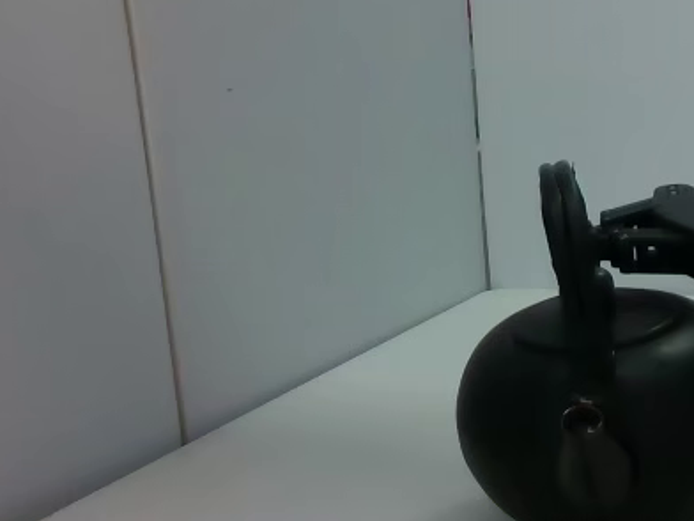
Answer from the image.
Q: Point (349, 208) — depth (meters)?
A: Point (349, 208) sits about 0.813m away.
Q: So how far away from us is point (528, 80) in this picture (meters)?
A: Looks like 0.939m.
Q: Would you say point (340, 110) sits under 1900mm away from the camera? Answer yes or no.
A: Yes
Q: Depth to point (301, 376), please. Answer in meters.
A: 0.774m from the camera.
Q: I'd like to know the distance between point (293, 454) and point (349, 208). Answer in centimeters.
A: Looks like 23.7cm.
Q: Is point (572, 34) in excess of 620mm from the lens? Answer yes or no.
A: Yes
